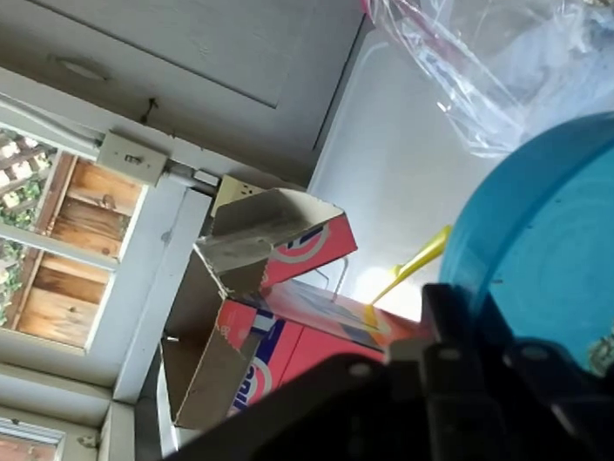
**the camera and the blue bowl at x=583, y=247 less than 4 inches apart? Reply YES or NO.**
NO.

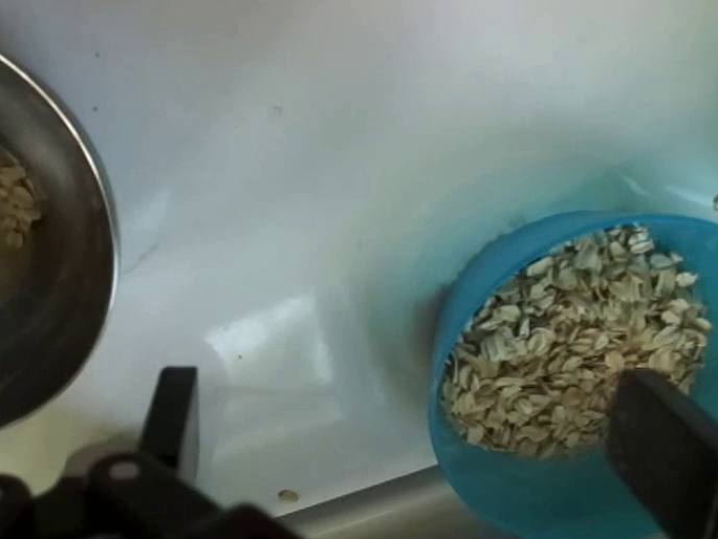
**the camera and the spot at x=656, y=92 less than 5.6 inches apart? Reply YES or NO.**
NO.

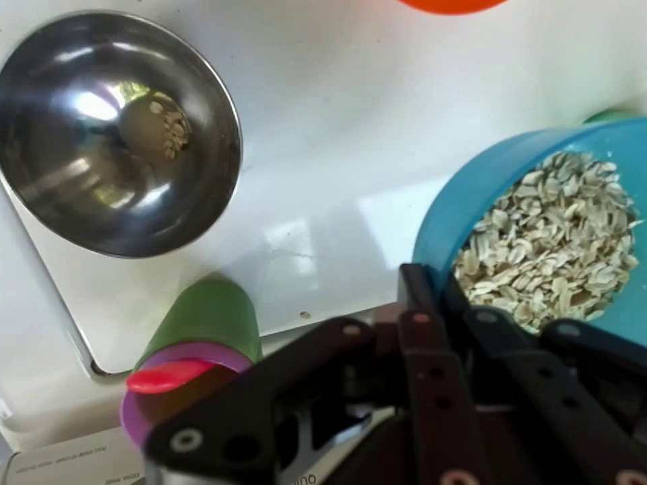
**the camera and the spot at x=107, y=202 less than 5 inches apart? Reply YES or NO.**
NO.

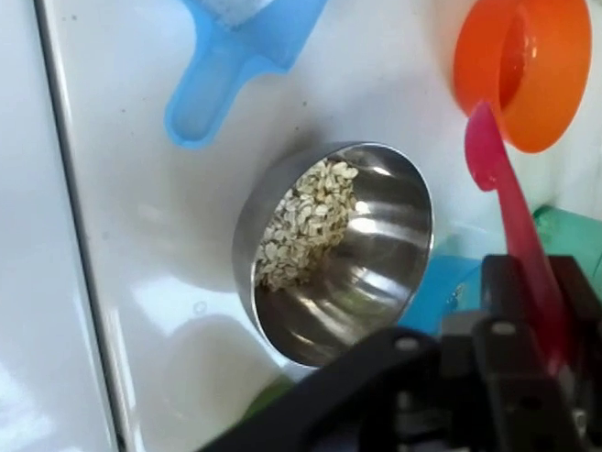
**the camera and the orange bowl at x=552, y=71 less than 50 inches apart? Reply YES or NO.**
YES.

